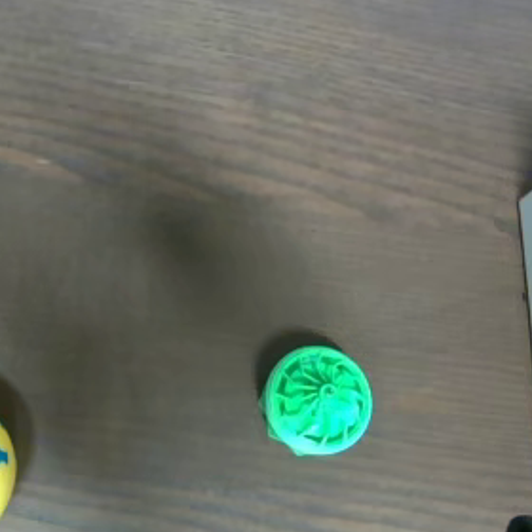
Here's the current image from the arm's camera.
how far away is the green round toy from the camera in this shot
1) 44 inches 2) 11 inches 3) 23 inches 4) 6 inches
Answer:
2)
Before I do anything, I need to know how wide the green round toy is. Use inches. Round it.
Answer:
2 inches
